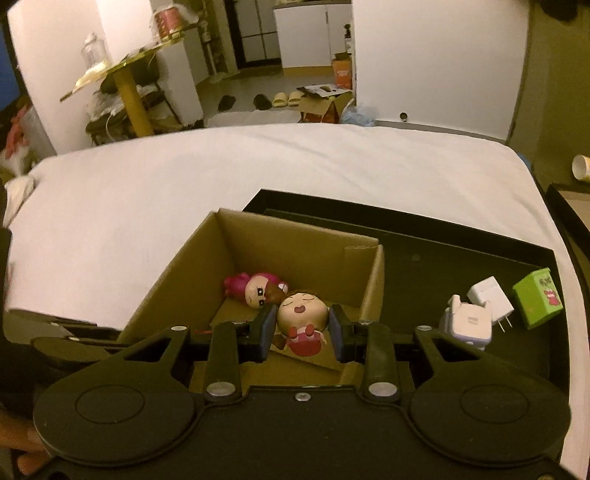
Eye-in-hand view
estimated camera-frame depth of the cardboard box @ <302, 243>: 237mm
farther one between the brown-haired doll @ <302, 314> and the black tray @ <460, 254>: the black tray
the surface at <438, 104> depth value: 1245mm
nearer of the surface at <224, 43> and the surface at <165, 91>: the surface at <165, 91>
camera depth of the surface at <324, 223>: 369mm
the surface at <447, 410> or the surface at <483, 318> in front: the surface at <447, 410>
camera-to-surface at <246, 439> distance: 42mm
